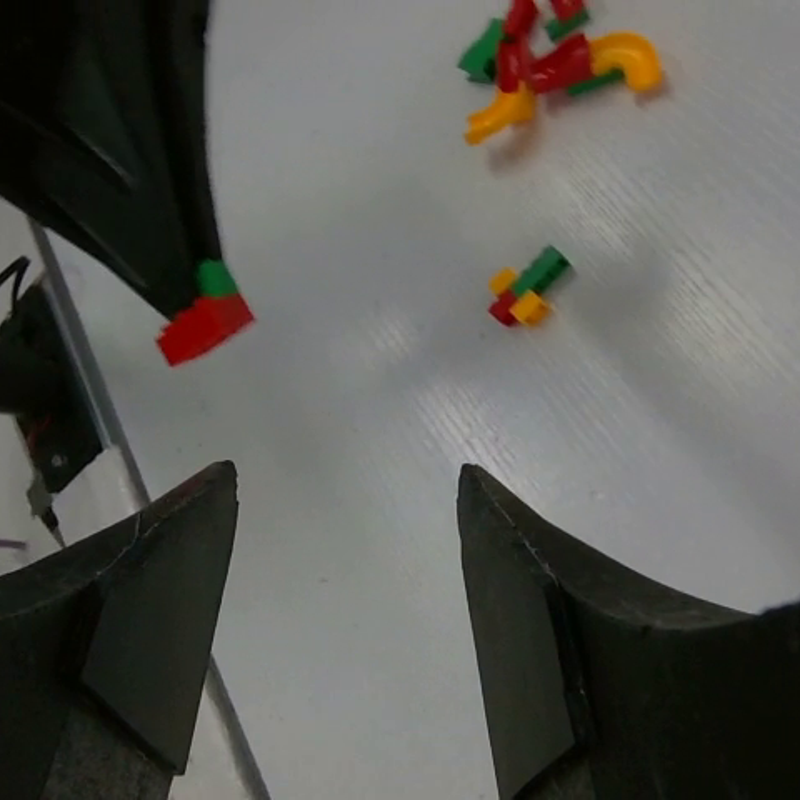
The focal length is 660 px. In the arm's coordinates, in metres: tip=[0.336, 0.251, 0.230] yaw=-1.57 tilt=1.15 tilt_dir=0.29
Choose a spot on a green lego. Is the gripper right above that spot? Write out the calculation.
Green lego: at (479, 59)
Where the gripper would land: (593, 501)
Error right in the image ≈ -0.044 m
Error up in the image ≈ 0.256 m
Image right, in the arm's axes = (cos(yaw), sin(yaw)) = (cos(-1.57), sin(-1.57)) = (0.001, -1.000)
Image up, in the arm's axes = (-sin(yaw), cos(yaw)) = (1.000, 0.001)
Move = error right * image right + error up * image up = -0.044 * (0.001, -1.000) + 0.256 * (1.000, 0.001) = (0.256, 0.044) m
New position = tip + move = (0.336, 0.251) + (0.256, 0.044) = (0.592, 0.295) m
Length of the move = sqrt(0.256^2 + 0.044^2) = 0.260 m
Lined up (within 0.02 m)? 0.260 >= 0.02, so no
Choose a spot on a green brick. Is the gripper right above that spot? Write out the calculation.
Green brick: at (215, 282)
Where the gripper would land: (593, 501)
Error right in the image ≈ -0.045 m
Error up in the image ≈ 0.056 m
Image right, in the arm's axes = (cos(yaw), sin(yaw)) = (cos(-1.57), sin(-1.57)) = (0.001, -1.000)
Image up, in the arm's axes = (-sin(yaw), cos(yaw)) = (1.000, 0.001)
Move = error right * image right + error up * image up = -0.045 * (0.001, -1.000) + 0.056 * (1.000, 0.001) = (0.056, 0.045) m
New position = tip + move = (0.336, 0.251) + (0.056, 0.045) = (0.392, 0.296) m
Length of the move = sqrt(0.056^2 + 0.045^2) = 0.072 m
Lined up (within 0.02 m)? 0.072 >= 0.02, so no
